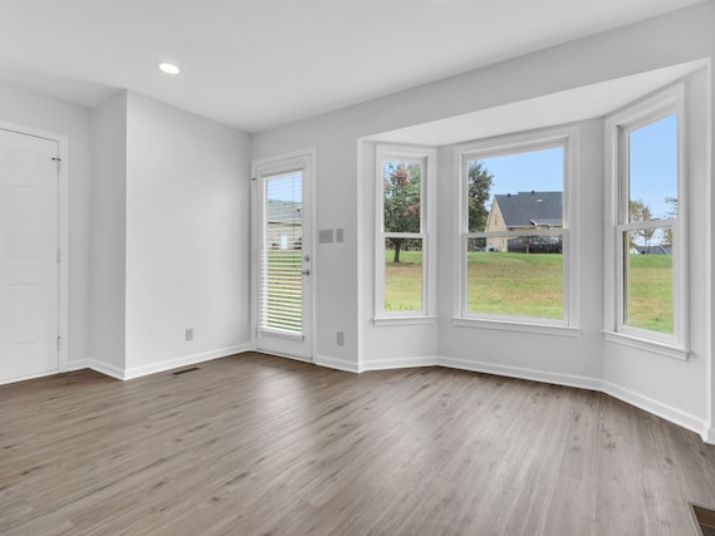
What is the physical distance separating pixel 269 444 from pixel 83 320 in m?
2.78

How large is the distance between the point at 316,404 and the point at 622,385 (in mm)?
2417

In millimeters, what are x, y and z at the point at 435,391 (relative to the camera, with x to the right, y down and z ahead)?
(656, 1038, 3366)

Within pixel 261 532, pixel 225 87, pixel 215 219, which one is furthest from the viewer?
pixel 215 219

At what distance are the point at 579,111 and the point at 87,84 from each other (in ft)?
13.7

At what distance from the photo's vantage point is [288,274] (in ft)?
15.0

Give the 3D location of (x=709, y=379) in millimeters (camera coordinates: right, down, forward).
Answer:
(2133, 678, 2425)

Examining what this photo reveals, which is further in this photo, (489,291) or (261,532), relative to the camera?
(489,291)

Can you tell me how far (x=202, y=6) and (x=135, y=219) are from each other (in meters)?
2.03

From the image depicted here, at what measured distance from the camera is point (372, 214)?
4059 millimetres

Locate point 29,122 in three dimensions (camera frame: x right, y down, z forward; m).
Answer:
(-2.98, -1.32, 3.62)

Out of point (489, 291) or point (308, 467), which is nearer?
point (308, 467)

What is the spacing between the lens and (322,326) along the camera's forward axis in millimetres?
4222

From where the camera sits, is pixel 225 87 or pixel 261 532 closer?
pixel 261 532

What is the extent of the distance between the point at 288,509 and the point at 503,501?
973mm

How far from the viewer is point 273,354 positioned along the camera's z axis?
4.65 meters

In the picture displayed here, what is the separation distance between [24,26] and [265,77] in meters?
1.61

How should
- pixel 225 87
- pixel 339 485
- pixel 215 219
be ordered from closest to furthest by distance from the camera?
pixel 339 485, pixel 225 87, pixel 215 219

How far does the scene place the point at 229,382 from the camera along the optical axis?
3596 mm

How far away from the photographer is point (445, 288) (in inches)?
163

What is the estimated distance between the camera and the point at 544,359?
3.61 metres

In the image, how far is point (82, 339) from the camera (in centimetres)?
398

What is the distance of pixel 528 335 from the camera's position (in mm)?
3682
